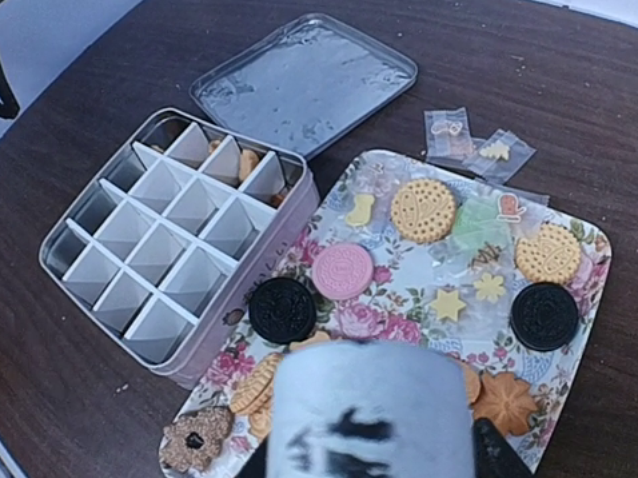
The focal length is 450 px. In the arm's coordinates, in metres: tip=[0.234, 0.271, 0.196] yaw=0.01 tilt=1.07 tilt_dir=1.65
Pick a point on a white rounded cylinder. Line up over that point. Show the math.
White rounded cylinder: pixel (371, 441)
Where the gripper would land: (383, 439)
Error right in the image ≈ 0.002 m
Error up in the image ≈ -0.004 m
Image right, in the arm's axes = (cos(yaw), sin(yaw)) = (cos(0.01), sin(0.01)) = (1.000, 0.010)
Image up, in the arm's axes = (-sin(yaw), cos(yaw)) = (-0.010, 1.000)
Move = error right × image right + error up × image up = 0.002 × (1.000, 0.010) + (-0.004) × (-0.010, 1.000) = (0.002, -0.004) m
Goal = tip + move = (0.234, 0.271) + (0.002, -0.004) = (0.236, 0.267) m
Length of the move = √(0.002² + (-0.004)²) = 0.004 m
Lined up already (within 0.02 m)? 0.004 < 0.02, so yes
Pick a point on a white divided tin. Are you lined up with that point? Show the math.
White divided tin: pixel (160, 250)
Where the gripper would land: (383, 439)
Error right in the image ≈ -0.184 m
Error up in the image ≈ 0.146 m
Image right, in the arm's axes = (cos(yaw), sin(yaw)) = (cos(0.01), sin(0.01)) = (1.000, 0.010)
Image up, in the arm's axes = (-sin(yaw), cos(yaw)) = (-0.010, 1.000)
Move = error right × image right + error up × image up = -0.184 × (1.000, 0.010) + 0.146 × (-0.010, 1.000) = (-0.185, 0.144) m
Goal = tip + move = (0.234, 0.271) + (-0.185, 0.144) = (0.049, 0.415) m
Length of the move = √((-0.185)² + 0.144²) = 0.234 m
Lined up (within 0.02 m)? 0.234 ≥ 0.02, so no
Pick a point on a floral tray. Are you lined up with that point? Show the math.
Floral tray: pixel (394, 310)
Where the gripper would land: (383, 439)
Error right in the image ≈ -0.015 m (as if seen from straight overhead; perspective puts the point's pixel right of the landing spot)
Error up in the image ≈ 0.108 m
Image right, in the arm's axes = (cos(yaw), sin(yaw)) = (cos(0.01), sin(0.01)) = (1.000, 0.010)
Image up, in the arm's axes = (-sin(yaw), cos(yaw)) = (-0.010, 1.000)
Move = error right × image right + error up × image up = -0.015 × (1.000, 0.010) + 0.108 × (-0.010, 1.000) = (-0.016, 0.108) m
Goal = tip + move = (0.234, 0.271) + (-0.016, 0.108) = (0.218, 0.379) m
Length of the move = √((-0.016)² + 0.108²) = 0.109 m
Lined up (within 0.02 m)? 0.109 ≥ 0.02, so no
